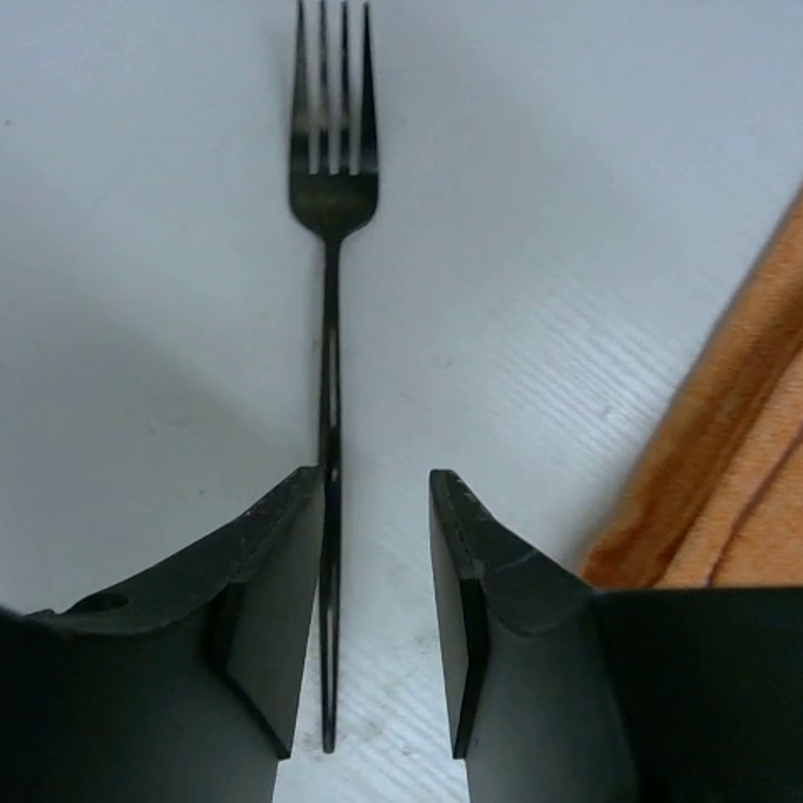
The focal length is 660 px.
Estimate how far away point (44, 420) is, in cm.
19.2
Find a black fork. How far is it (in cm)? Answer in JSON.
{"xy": [333, 204], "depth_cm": 19.1}
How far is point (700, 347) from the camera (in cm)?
20.0
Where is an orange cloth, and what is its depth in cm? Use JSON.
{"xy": [792, 464], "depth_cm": 18.1}
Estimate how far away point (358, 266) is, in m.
0.195
